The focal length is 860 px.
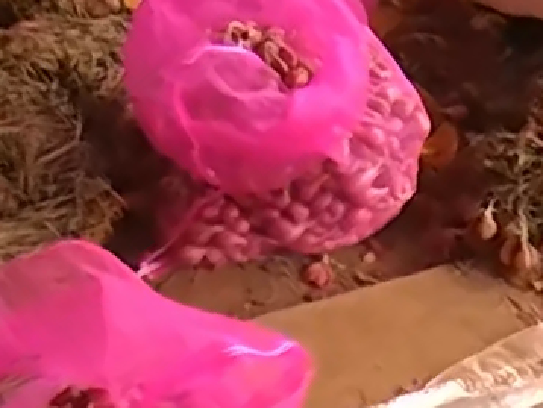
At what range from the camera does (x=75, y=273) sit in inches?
26.45

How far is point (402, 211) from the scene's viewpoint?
3.770ft

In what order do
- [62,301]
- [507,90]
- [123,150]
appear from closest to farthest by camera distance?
[62,301] → [123,150] → [507,90]

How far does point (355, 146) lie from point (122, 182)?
369 millimetres

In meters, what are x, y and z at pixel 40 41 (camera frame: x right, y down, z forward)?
(-0.332, -0.233, 1.250)

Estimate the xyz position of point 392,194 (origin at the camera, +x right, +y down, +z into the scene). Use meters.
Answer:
(0.151, -0.011, 1.078)

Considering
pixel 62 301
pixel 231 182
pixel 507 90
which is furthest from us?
pixel 507 90

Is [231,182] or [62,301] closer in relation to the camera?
[62,301]

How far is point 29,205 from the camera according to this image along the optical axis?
1.065m

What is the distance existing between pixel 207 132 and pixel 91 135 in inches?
10.69

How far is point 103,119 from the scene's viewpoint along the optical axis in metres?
1.173

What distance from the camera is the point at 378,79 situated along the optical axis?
1099 mm

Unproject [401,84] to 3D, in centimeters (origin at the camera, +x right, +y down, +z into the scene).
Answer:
(16.5, -15.3, 109.5)

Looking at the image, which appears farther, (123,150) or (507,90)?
(507,90)

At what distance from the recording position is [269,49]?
1103mm

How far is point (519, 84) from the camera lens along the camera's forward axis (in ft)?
4.419

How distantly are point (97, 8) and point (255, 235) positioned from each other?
18.34 inches

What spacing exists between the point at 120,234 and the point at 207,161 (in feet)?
0.647

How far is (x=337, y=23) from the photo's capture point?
0.999 metres

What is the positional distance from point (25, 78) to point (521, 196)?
679 mm

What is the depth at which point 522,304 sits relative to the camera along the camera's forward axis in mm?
1088

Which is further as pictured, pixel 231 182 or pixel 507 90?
pixel 507 90

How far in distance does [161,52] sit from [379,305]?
418 mm
